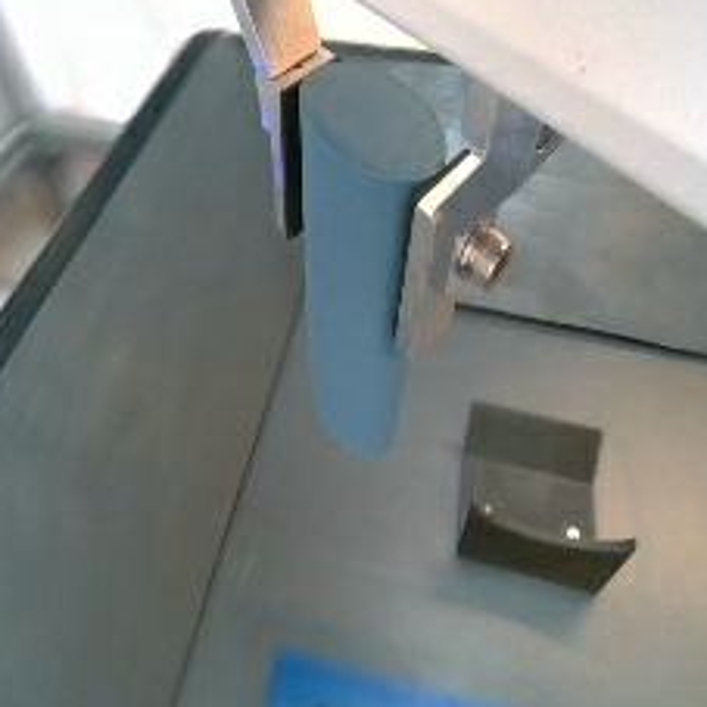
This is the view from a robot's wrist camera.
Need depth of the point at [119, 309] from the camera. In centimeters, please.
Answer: From the viewpoint of this photo, the point at [119, 309] is 40.6 cm away.
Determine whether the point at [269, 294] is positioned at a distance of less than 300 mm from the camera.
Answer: Nope
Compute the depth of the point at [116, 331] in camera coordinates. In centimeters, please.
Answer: The camera sees the point at [116, 331] at a depth of 40.0 cm.
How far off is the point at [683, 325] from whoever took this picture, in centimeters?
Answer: The range from the camera to the point at [683, 325] is 53.9 cm.
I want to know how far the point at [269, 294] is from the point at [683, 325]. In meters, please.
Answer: The point at [683, 325] lies at a distance from the point at [269, 294] of about 0.449 m.
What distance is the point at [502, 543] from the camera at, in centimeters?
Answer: The range from the camera to the point at [502, 543] is 40.2 cm.
